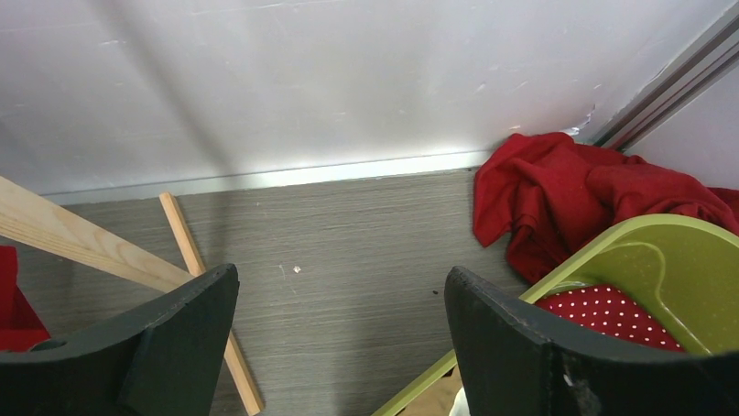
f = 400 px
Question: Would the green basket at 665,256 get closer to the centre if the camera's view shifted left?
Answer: no

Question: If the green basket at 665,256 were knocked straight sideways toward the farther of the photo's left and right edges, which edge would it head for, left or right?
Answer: left

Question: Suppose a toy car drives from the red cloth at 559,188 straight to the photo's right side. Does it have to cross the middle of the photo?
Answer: no

